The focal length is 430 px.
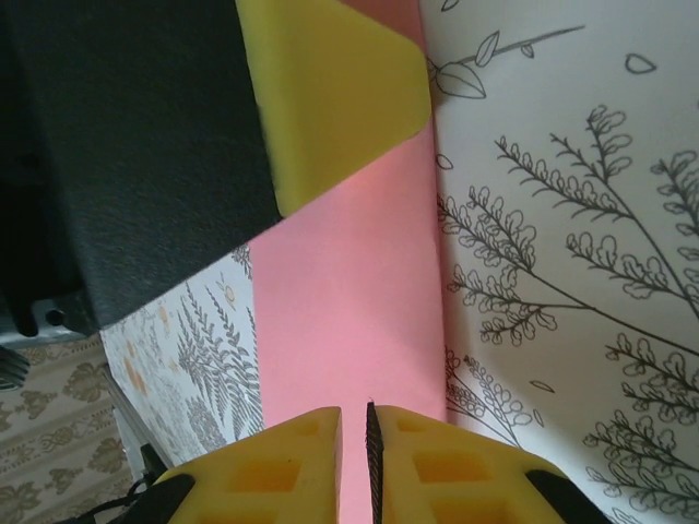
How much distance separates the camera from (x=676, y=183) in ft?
0.203

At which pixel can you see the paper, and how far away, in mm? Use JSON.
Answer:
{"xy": [350, 295], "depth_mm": 119}

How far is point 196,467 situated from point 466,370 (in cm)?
6.4

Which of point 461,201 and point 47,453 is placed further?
point 47,453

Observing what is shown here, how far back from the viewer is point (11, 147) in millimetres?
61

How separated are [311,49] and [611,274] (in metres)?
0.061

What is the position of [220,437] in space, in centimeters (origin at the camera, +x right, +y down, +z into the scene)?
(-8.5, 11.3, 27.2)

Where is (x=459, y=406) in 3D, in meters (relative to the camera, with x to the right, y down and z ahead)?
(0.027, 0.037, 0.107)

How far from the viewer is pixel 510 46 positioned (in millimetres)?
74

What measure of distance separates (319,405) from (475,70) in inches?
4.75

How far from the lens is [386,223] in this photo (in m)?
0.099

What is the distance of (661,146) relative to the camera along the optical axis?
62mm

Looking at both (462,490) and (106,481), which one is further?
(106,481)

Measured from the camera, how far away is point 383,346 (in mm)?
112

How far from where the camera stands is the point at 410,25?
8.7cm

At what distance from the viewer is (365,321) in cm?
11.6

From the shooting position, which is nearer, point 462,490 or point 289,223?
point 462,490
